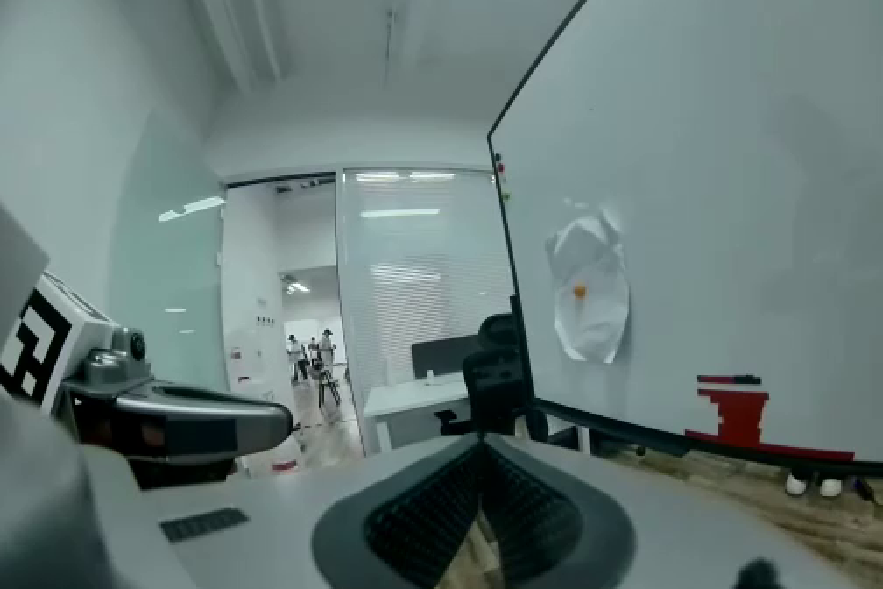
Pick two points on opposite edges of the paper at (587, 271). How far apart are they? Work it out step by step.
True size ≈ 30.0 cm
Opposite edges: (581, 216), (598, 363)
Size in pixels = √((598 − 581)² + (363 − 216)²) = 148 px
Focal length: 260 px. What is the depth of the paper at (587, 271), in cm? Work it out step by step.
Depth = focal length × true size / size in pixels = 260 × 30.0 / 148 = 52.7 cm
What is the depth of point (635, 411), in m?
0.430
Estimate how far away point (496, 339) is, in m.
1.145
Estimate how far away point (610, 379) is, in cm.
48.4
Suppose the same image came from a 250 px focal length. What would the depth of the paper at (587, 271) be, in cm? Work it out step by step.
Depth = focal length × true size / size in pixels = 250 × 30.0 / 148 = 50.7 cm
